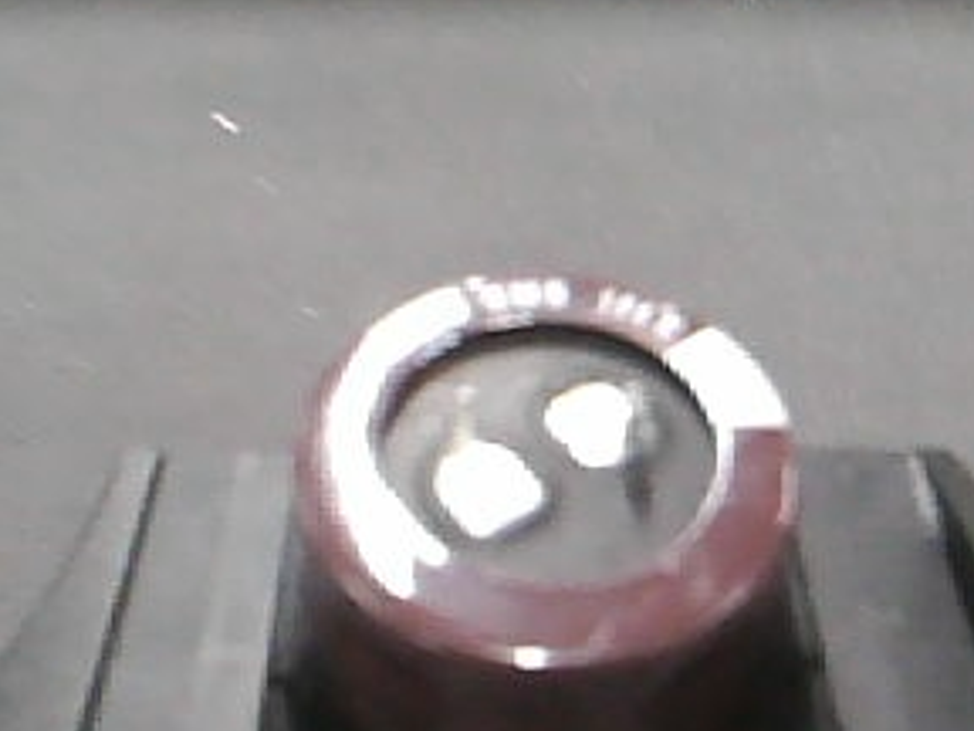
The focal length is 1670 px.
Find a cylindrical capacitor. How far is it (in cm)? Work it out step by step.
Pixel: (546, 485)
Endpoints: (309, 631), (772, 631)
Span in the image = 772 - 309 = 463 px
Actual span ~ 2.9 cm
Distance = focal length * actual span / span in the image = 1670 * 2.9 / 463 = 10.5 cm
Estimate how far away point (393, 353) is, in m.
0.116
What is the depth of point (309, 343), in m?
0.469
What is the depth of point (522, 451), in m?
0.112
